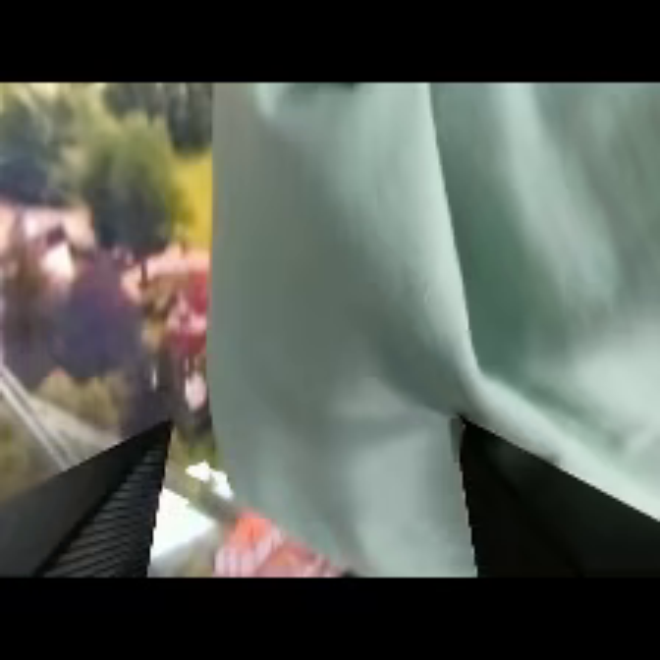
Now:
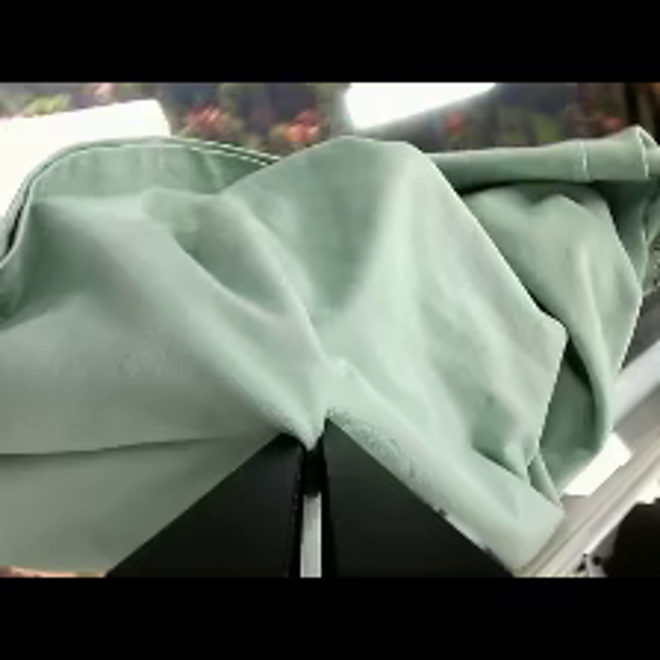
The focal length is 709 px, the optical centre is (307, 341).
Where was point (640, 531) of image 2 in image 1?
out of view
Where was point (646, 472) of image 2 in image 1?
out of view
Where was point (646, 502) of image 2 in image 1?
out of view
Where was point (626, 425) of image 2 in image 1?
out of view
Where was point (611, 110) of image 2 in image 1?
out of view
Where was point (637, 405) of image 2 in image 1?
out of view
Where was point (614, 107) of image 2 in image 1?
out of view
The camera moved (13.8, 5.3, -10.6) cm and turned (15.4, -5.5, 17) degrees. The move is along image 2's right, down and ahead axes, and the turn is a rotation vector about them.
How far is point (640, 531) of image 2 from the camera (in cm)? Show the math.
Match in image 1: out of view, so can't triangulate
Depth ≈ 57.8 cm
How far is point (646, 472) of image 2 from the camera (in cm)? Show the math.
Match in image 1: out of view, so can't triangulate
Depth ≈ 63.5 cm
